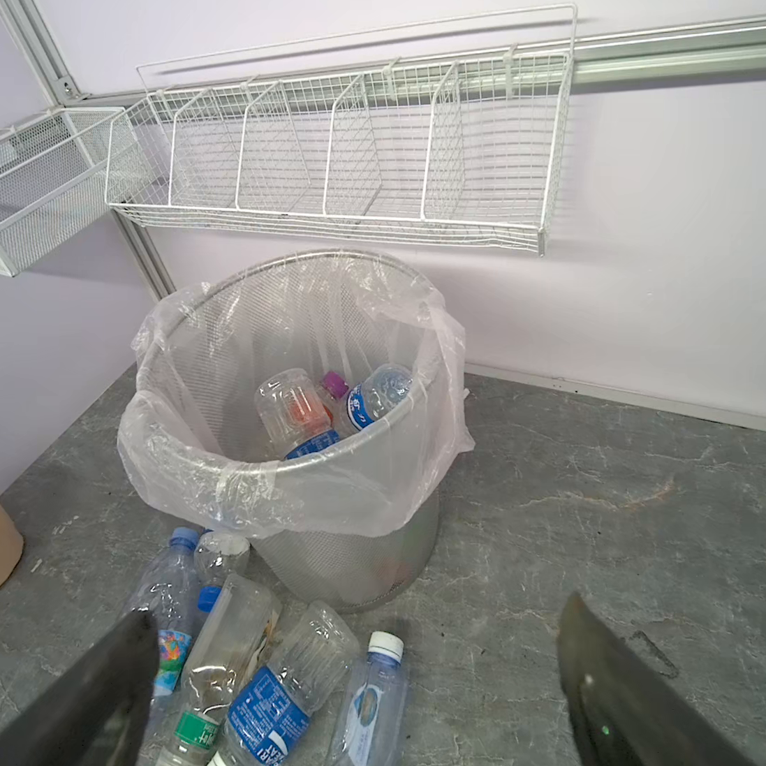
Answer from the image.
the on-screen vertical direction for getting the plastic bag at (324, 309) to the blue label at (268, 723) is down
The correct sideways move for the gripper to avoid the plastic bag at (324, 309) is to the right.
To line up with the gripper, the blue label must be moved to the right in this image.
